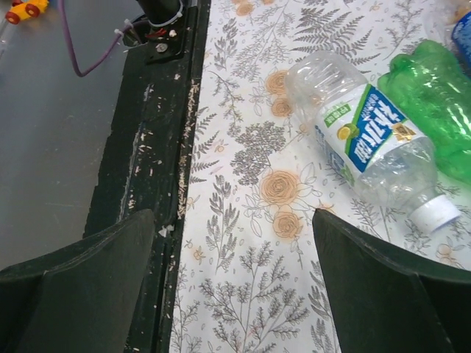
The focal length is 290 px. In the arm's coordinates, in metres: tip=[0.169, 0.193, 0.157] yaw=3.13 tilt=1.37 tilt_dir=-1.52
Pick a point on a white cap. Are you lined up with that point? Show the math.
White cap: at (437, 212)
Going straight down, the gripper lands at: (279, 268)
Error right in the picture ≈ 0.126 m
Error up in the picture ≈ 0.023 m
Picture right, in the arm's axes = (cos(yaw), sin(yaw)) = (cos(3.13), sin(3.13)) = (-1.000, 0.012)
Picture up, in the arm's axes = (-sin(yaw), cos(yaw)) = (-0.012, -1.000)
Move = error right · picture right + error up · picture up = 0.126 · (-1.000, 0.012) + 0.023 · (-0.012, -1.000) = (-0.126, -0.021) m
Goal = tip + move = (0.169, 0.193) + (-0.126, -0.021) = (0.043, 0.172) m
Distance to move = √((-0.126)² + (-0.021)²) = 0.128 m
Lined up (within 0.02 m)? 0.128 ≥ 0.02, so no
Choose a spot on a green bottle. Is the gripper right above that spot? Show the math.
Green bottle: at (427, 84)
Going straight down, the gripper lands at: (279, 268)
Error right in the picture ≈ 0.146 m
Error up in the picture ≈ 0.133 m
Picture right, in the arm's axes = (cos(yaw), sin(yaw)) = (cos(3.13), sin(3.13)) = (-1.000, 0.012)
Picture up, in the arm's axes = (-sin(yaw), cos(yaw)) = (-0.012, -1.000)
Move = error right · picture right + error up · picture up = 0.146 · (-1.000, 0.012) + 0.133 · (-0.012, -1.000) = (-0.148, -0.131) m
Goal = tip + move = (0.169, 0.193) + (-0.148, -0.131) = (0.021, 0.062) m
Distance to move = √((-0.148)² + (-0.131)²) = 0.198 m
Lined up (within 0.02 m)? 0.198 ≥ 0.02, so no
